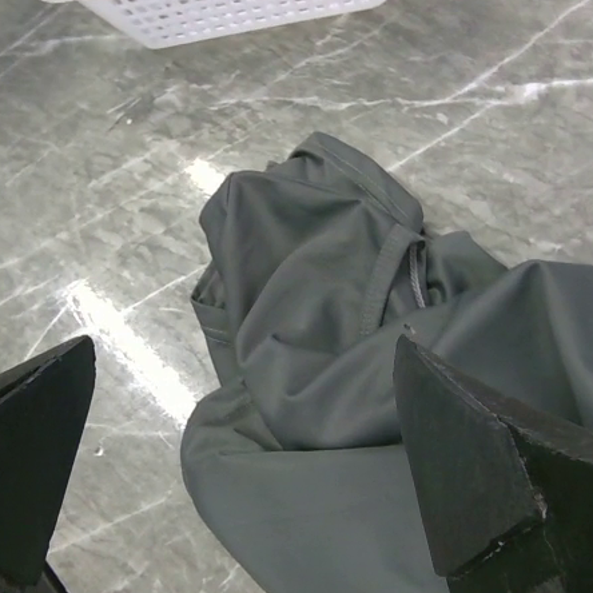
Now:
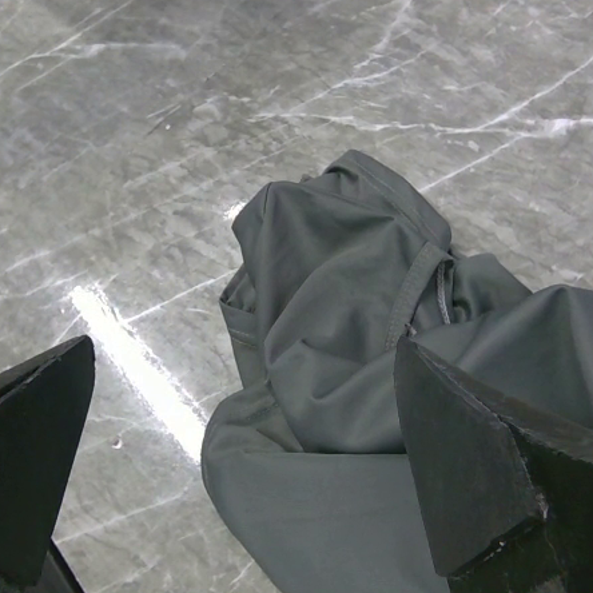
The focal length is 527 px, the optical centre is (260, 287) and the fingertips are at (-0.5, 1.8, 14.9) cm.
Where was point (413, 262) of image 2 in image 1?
[382, 246]
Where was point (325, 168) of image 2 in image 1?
[290, 153]
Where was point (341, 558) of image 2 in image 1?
[325, 557]
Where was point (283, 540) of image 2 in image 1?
[266, 541]
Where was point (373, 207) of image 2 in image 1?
[339, 191]
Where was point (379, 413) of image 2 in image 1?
[356, 406]
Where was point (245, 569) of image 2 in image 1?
[233, 570]
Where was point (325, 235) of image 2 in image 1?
[291, 224]
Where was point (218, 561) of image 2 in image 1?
[206, 564]
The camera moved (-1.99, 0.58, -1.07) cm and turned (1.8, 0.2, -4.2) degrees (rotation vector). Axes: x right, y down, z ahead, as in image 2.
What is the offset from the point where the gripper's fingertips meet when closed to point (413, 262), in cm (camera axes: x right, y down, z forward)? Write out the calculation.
In image 1: (382, 246)
Lens distortion: small
Without the rotation = (382, 246) rotated by (-1.8, -0.2, 4.2) degrees = (382, 272)
Shift in x = 382 - 413 = -31 px
Pixels from centre = 382 - 260 = 122 px
Depth = (focal length * move right - pixels from centre * move ahead) / shift = (527 * (-1.99) - 122 * (-1.07)) / (-31) = (-1048.73 - (-130.54)) / (-31) = -918.19 / (-31) = 29.6 cm
Right of the camera = (x - centre x) * depth / focal length = (413 - 260) * 29.6 / 527 = 8.6 cm
Down from the camera = (y - centre y) * depth / focal length = (262 - 287) * 29.6 / 527 = -1.4 cm
Offset = (right, down, depth) - fingertips = (8.6, -1.4, 29.6) - (-0.5, 1.8, 14.9) = (9.1, -3.2, 14.7) cm
If I closed now, would that point be between the fingertips? no
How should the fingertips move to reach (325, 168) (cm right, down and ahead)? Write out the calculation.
In image 1: (290, 153)
Lens distortion: small
Without the rotation = (290, 153) rotated by (-1.8, -0.2, 4.2) degrees = (297, 173)
Shift in x = 297 - 325 = -28 px
Pixels from centre = 297 - 260 = 37 px
Depth = (focal length * move right - pixels from centre * move ahead) / shift = (527 * (-1.99) - 37 * (-1.07)) / (-28) = (-1048.73 - (-39.59)) / (-28) = -1009.14 / (-28) = 36.0 cm
Right of the camera = (x - centre x) * depth / focal length = (325 - 260) * 36.0 / 527 = 4.4 cm
Down from the camera = (y - centre y) * depth / focal length = (168 - 287) * 36.0 / 527 = -8.1 cm
Offset = (right, down, depth) - fingertips = (4.4, -8.1, 36.0) - (-0.5, 1.8, 14.9) = (4.9, -9.9, 21.1) cm
If I closed now, would that point be between the fingertips? no
